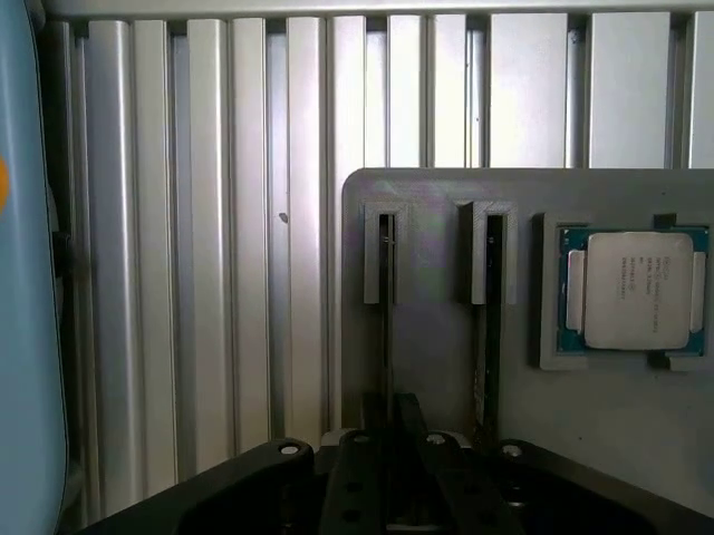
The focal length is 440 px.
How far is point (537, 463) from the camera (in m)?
0.094
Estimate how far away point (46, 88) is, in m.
0.177
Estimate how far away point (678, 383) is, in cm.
16.9
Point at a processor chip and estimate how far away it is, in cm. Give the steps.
Position in the image: (638, 287)
Endpoints: (636, 349), (640, 231)
Span in pixels = √((640 - 636)² + (349 - 231)²) = 118 px
Physical span ≈ 4.2 cm
Distance = focal length × physical span / span in pixels = 440 × 4.2 / 118 = 15.7 cm
